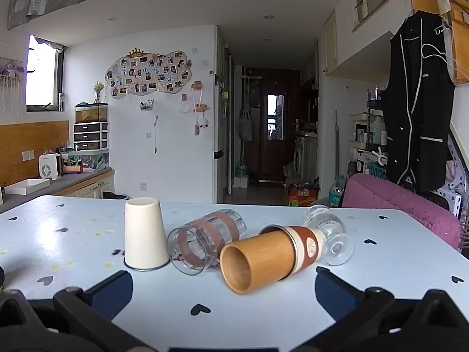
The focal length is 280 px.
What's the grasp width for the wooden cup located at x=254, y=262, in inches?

The true width of the wooden cup located at x=254, y=262 is 2.6 in.

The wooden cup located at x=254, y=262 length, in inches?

At full length, the wooden cup located at x=254, y=262 measures close to 4.1 in.

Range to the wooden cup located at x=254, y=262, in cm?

Looking through the camera, the wooden cup located at x=254, y=262 is about 33.9 cm away.

